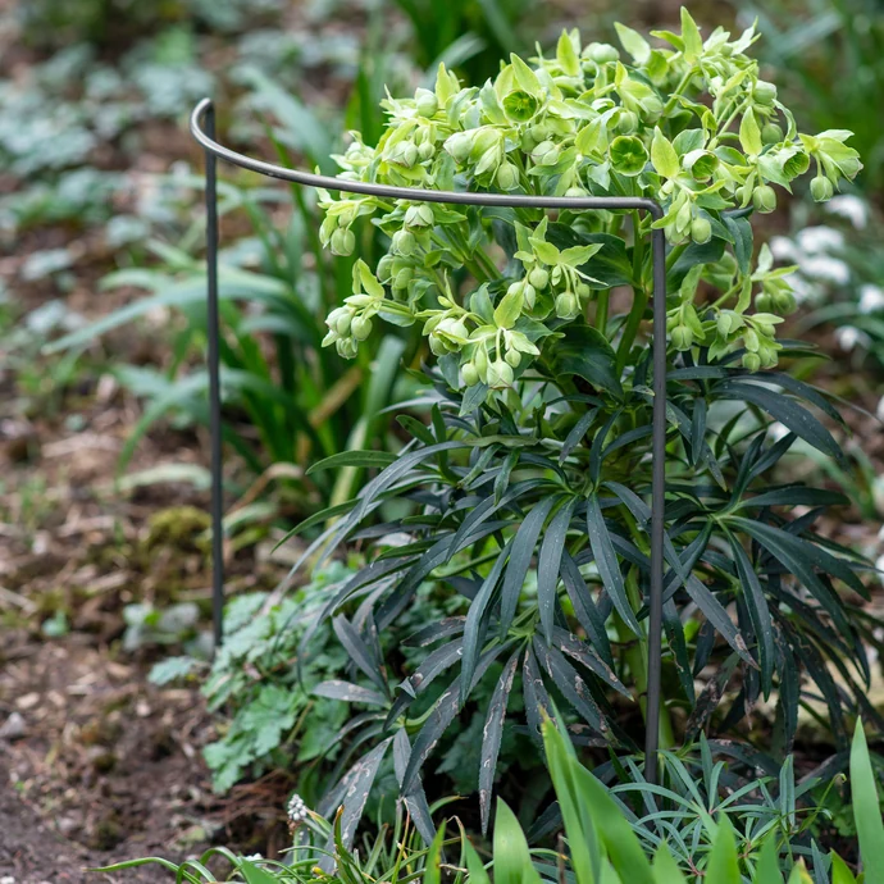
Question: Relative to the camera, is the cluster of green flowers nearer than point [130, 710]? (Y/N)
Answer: Y

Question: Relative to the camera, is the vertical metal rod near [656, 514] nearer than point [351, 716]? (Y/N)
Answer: Y

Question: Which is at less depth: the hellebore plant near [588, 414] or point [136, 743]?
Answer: The hellebore plant near [588, 414], it seems.

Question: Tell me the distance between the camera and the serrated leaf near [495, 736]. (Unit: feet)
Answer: Close to 4.3 ft.

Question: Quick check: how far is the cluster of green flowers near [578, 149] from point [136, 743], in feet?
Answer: About 2.7 ft apart.

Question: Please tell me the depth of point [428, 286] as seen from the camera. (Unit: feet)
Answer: Somewhere near 4.3 ft.

